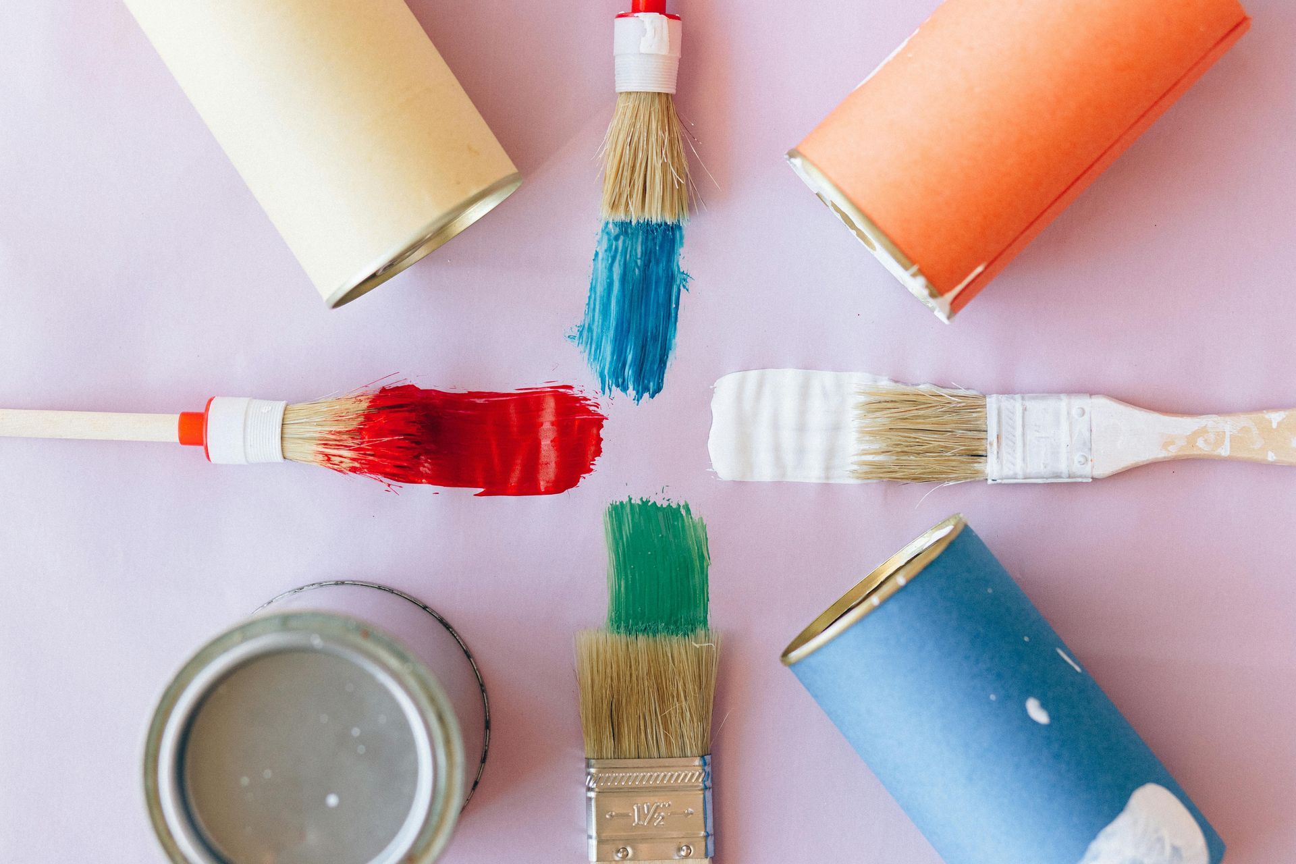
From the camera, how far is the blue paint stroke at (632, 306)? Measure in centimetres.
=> I'd estimate 42.0 centimetres.
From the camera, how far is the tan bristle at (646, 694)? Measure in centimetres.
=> I'd estimate 40.6 centimetres.
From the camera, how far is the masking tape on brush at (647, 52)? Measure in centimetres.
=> I'd estimate 40.0 centimetres.
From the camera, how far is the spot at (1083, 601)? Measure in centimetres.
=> I'd estimate 41.8 centimetres.
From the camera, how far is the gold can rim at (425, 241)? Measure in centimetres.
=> I'd estimate 39.9 centimetres.
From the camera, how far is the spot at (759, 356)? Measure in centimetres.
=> I'd estimate 42.2 centimetres.
